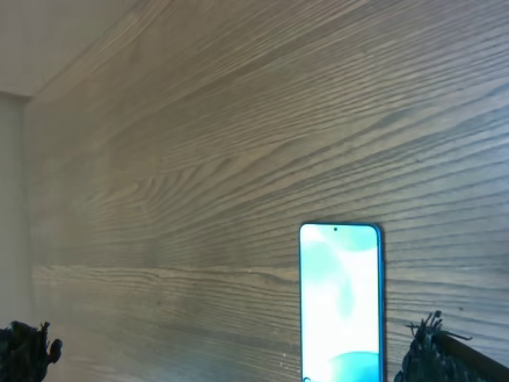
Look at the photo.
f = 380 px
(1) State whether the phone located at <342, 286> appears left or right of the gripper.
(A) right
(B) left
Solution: A
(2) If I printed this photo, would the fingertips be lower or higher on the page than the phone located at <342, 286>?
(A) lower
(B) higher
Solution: A
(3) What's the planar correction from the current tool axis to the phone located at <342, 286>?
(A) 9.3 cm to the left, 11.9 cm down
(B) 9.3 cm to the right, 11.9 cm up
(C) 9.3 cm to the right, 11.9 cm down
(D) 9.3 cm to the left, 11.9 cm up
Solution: C
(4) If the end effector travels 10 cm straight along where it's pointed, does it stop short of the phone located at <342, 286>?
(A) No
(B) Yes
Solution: B
